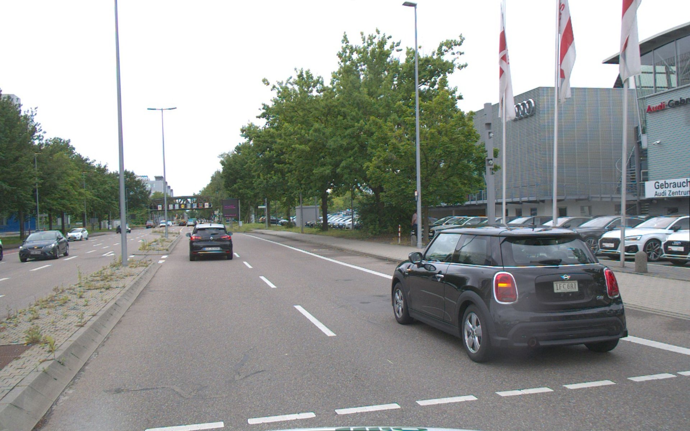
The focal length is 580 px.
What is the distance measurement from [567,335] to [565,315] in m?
0.24

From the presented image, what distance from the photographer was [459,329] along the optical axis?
6.87 metres

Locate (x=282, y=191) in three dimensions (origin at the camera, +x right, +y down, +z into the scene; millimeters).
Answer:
(-7797, -2236, 66534)

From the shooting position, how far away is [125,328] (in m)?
8.69

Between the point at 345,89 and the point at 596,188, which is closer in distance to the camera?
the point at 345,89

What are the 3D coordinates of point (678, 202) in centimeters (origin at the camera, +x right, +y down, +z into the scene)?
(2038, -60, 3606)

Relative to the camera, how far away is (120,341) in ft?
25.4

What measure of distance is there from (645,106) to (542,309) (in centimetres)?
3816

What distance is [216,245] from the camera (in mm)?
22434

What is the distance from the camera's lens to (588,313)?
5506 millimetres

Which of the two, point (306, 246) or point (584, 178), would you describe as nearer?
point (306, 246)

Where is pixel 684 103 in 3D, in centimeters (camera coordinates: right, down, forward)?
(2028, -631, 3529)

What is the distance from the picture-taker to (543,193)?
50.3 m

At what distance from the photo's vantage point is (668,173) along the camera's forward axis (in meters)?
36.9

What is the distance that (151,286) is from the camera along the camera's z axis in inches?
577

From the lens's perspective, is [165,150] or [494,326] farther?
[165,150]

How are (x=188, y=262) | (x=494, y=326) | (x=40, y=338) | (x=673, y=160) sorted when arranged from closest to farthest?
(x=494, y=326) < (x=40, y=338) < (x=188, y=262) < (x=673, y=160)

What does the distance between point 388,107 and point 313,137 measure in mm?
4602

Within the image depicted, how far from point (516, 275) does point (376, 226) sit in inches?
1231

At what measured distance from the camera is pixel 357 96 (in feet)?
109

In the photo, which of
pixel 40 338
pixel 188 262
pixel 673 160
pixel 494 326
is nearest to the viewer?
pixel 494 326

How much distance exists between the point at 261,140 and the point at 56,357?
42.1 m

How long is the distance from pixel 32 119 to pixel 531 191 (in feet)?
216
